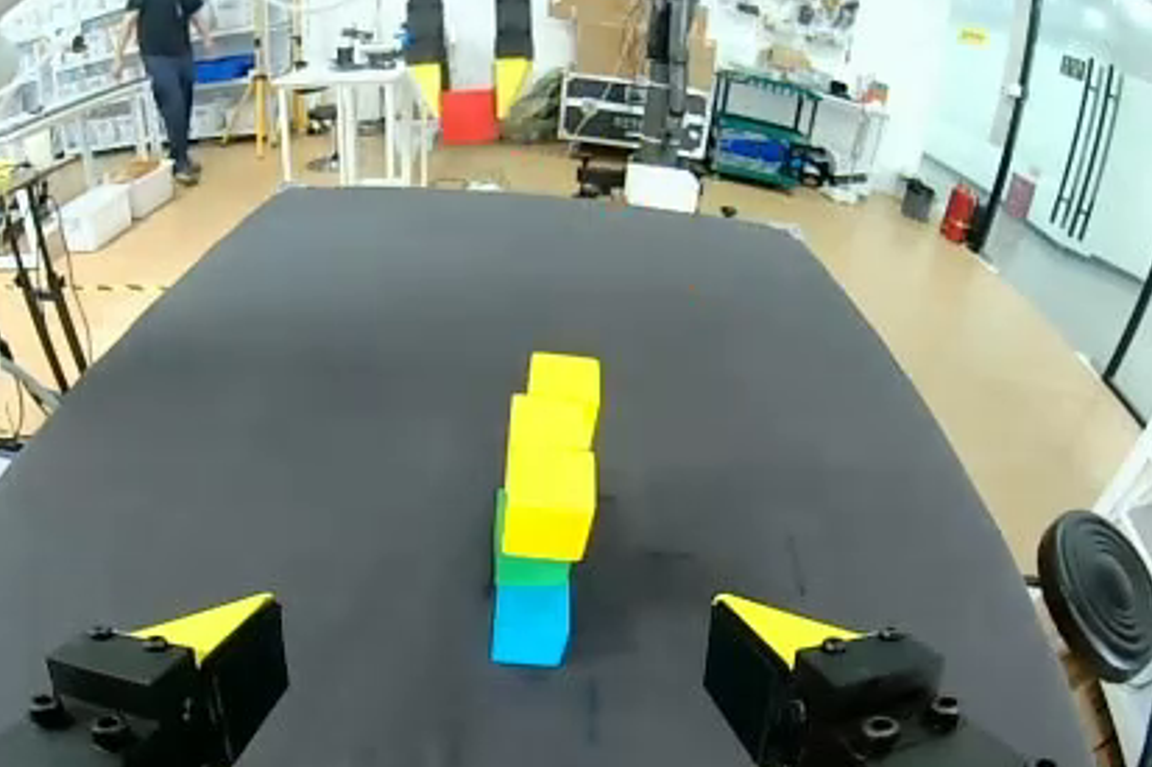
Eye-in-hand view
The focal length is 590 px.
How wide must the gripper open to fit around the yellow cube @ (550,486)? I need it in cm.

about 3.2 cm

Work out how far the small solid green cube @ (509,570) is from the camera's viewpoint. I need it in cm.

about 23.4 cm

